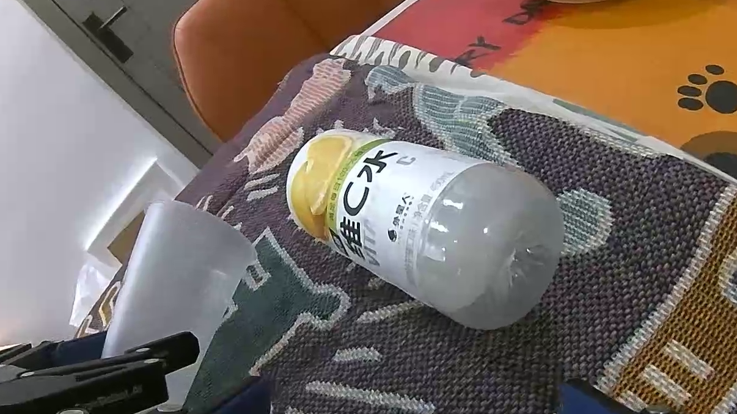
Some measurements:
From the camera's view, the plastic bottle near x=467, y=234 is on which side of the translucent plastic cup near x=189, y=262: left or right? Format: JSON
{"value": "right"}
Advising a photographer using on-camera flash on two matching objects: which risks being underexposed, the plastic bottle near x=467, y=234 or the translucent plastic cup? Format: JSON
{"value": "the translucent plastic cup"}
After rotating the frame by 180°, which direction from the plastic bottle near x=467, y=234, left or right, would you look to find the translucent plastic cup? Format: JSON
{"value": "right"}
Compared with the plastic bottle near x=467, y=234, does the translucent plastic cup need the focus ring turned more toward infinity? Format: JSON
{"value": "yes"}
